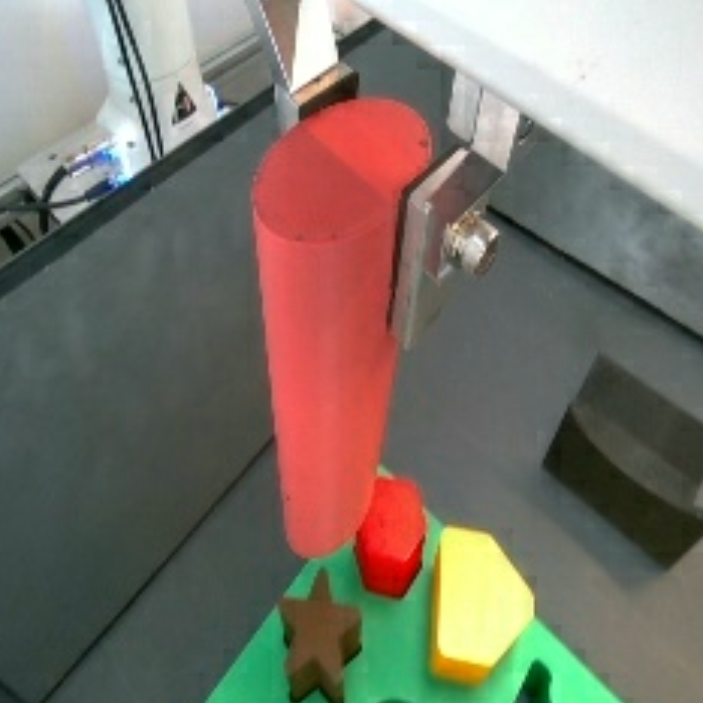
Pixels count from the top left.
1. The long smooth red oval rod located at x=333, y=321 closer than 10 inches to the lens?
yes
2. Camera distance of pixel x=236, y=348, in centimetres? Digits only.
45.0
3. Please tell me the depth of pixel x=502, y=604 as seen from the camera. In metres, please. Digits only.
0.299
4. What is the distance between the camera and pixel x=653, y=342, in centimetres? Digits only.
54.2
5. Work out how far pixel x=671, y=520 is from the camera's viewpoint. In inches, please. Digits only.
15.2
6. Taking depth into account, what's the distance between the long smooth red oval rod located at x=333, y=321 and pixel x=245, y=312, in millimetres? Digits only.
337
